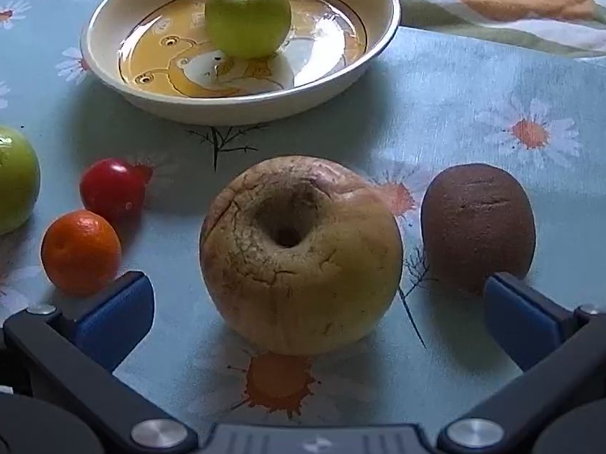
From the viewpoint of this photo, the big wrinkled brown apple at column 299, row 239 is 7.0in away.
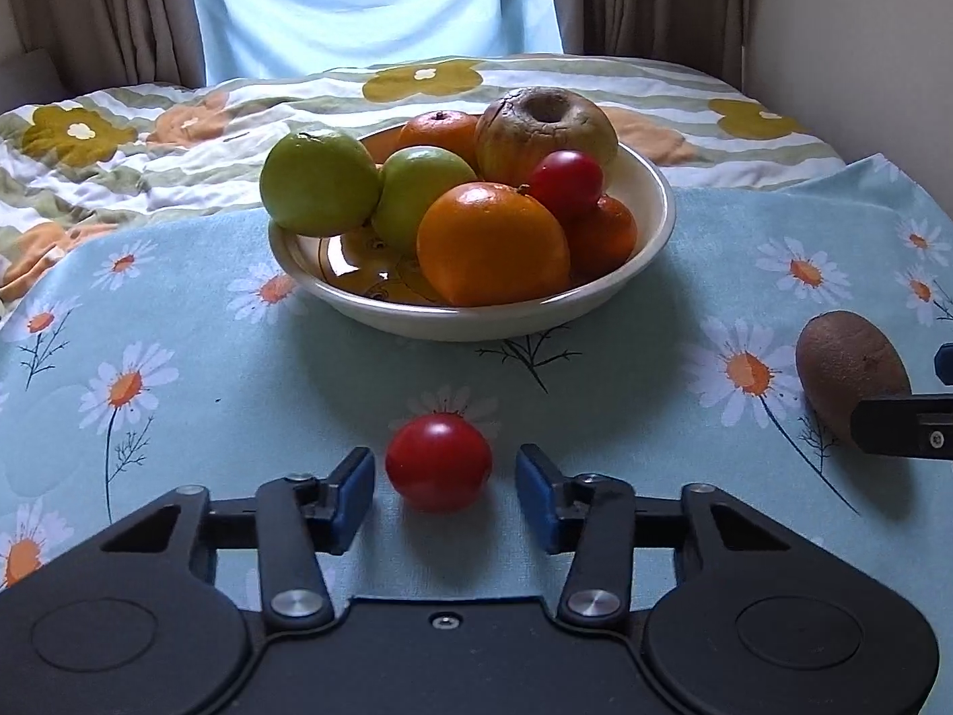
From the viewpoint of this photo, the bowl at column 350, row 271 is 9.2in away.
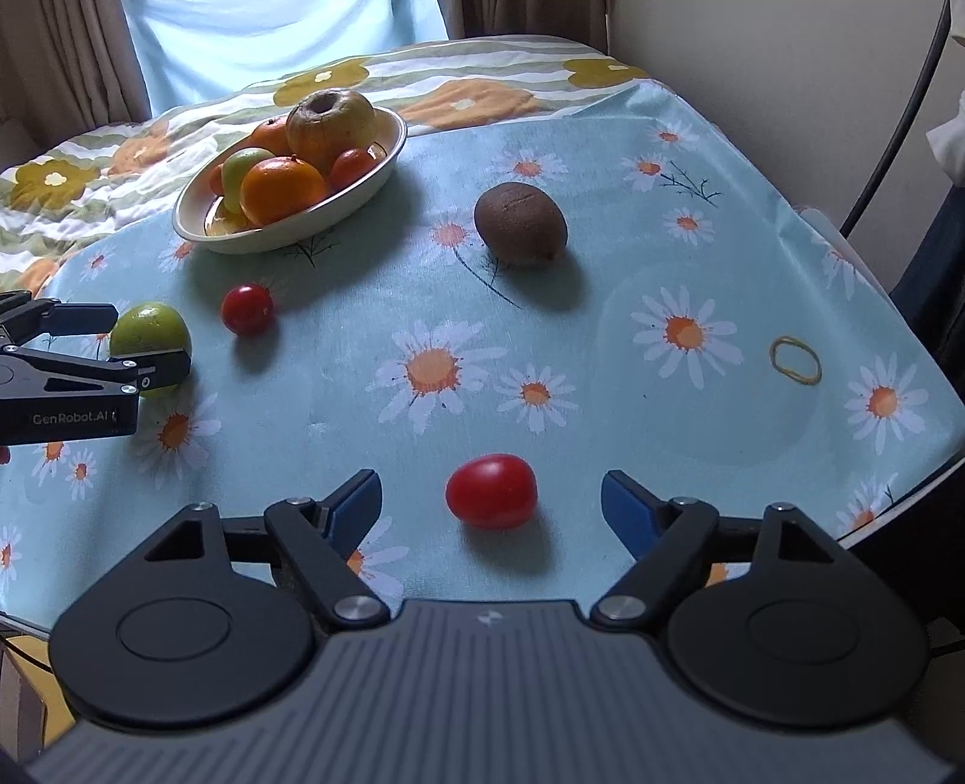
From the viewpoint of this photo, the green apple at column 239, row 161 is 10.6in away.
